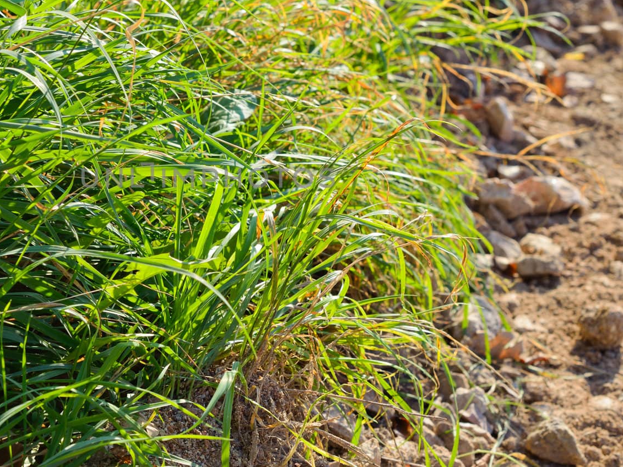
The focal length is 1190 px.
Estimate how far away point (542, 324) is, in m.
0.99
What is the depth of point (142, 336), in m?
0.75
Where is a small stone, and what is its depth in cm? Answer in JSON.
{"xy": [550, 195], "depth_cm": 111.2}
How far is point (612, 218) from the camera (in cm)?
110.7
